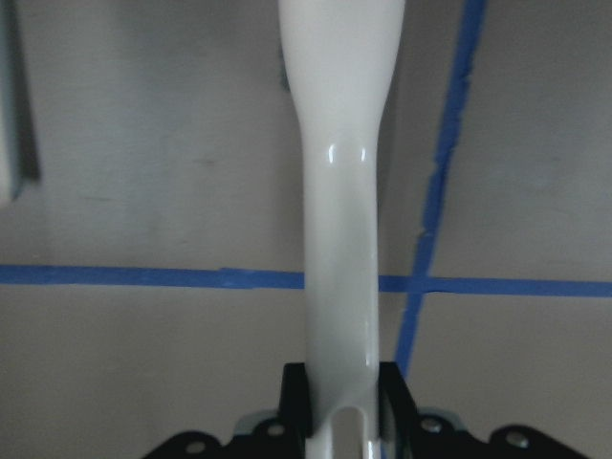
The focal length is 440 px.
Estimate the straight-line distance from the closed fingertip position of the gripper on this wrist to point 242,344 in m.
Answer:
0.089

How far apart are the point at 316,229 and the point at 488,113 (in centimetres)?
11.7

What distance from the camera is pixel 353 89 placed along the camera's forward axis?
0.427ft

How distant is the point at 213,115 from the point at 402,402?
134mm

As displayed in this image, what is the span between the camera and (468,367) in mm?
261

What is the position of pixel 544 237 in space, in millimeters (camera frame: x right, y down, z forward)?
(123, 6, 233)

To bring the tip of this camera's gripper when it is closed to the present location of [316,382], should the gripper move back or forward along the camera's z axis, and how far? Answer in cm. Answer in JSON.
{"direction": "back", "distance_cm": 2.2}

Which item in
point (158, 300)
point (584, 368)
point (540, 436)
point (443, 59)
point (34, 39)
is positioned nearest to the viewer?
point (540, 436)

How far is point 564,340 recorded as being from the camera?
0.863 feet

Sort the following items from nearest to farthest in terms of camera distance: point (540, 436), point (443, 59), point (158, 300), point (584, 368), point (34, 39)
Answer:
point (540, 436) → point (34, 39) → point (443, 59) → point (158, 300) → point (584, 368)

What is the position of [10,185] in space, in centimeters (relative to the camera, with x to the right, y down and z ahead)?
(-12.9, -1.7, 18.8)

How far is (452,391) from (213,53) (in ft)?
0.751

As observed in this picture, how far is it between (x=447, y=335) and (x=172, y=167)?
0.565 feet

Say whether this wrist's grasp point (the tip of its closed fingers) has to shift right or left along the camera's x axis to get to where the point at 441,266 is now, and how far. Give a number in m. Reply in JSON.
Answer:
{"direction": "right", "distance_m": 0.057}

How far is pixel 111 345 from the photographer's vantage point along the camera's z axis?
225mm

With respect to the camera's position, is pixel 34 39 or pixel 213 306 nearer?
pixel 34 39

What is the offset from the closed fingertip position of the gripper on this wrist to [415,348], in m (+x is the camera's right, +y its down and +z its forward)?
(0.048, 0.009, 0.091)

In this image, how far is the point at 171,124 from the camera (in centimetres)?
18.7

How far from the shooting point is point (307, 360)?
0.140 metres

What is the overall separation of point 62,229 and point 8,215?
0.023 meters

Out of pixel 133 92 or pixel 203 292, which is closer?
pixel 133 92

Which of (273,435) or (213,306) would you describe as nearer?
(273,435)

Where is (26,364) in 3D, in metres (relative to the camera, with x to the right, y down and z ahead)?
(-0.145, 0.070, 0.223)

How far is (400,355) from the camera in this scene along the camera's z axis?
0.825 feet

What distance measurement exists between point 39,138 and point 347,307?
0.146 m

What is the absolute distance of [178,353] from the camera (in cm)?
23.2

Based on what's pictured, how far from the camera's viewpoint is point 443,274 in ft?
0.768
